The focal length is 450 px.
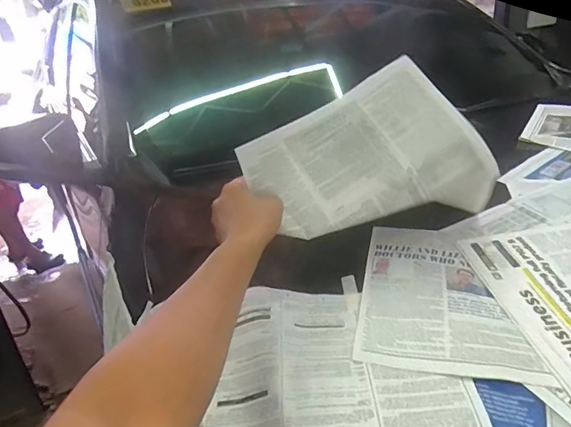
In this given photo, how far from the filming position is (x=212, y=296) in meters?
0.42

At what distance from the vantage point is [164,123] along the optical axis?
1.71 m

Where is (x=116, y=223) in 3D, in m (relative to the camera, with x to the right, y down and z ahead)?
(-0.419, 0.026, 1.114)

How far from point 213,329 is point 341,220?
0.904 feet

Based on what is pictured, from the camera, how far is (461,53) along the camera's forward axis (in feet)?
6.63

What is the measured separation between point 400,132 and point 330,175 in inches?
4.49

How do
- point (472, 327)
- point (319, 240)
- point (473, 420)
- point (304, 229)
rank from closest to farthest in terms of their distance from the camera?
point (473, 420)
point (472, 327)
point (304, 229)
point (319, 240)

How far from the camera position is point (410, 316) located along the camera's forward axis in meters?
0.56

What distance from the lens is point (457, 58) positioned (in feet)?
6.67

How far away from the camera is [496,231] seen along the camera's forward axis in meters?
0.70

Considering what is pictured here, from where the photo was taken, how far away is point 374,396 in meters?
0.48

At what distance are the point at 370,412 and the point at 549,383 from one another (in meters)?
0.19

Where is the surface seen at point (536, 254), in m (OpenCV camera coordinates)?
(0.360, 0.059, 0.645)

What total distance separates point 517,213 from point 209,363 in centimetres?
57.4

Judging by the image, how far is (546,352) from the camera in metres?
0.50

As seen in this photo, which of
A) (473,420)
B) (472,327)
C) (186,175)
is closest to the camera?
(473,420)

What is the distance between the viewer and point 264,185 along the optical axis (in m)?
0.62

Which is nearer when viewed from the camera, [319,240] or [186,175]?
[319,240]

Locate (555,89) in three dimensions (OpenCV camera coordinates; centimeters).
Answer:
(91.0, -41.7, 151.5)

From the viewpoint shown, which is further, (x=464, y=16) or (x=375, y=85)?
(x=464, y=16)

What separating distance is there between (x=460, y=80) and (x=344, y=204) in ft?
5.65

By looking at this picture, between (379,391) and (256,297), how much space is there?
18.9 centimetres

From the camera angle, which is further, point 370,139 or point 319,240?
point 319,240
